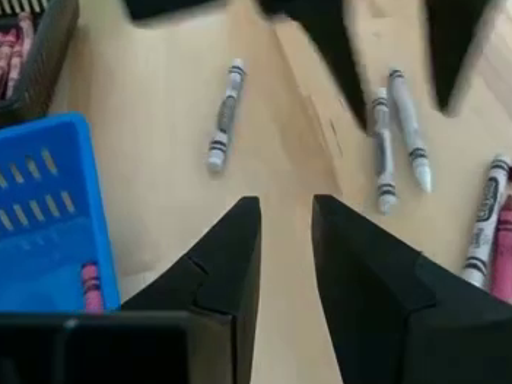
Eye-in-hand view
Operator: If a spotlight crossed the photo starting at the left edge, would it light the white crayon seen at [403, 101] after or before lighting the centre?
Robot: after
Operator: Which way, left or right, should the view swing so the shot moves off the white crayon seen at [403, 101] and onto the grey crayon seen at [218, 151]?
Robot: left
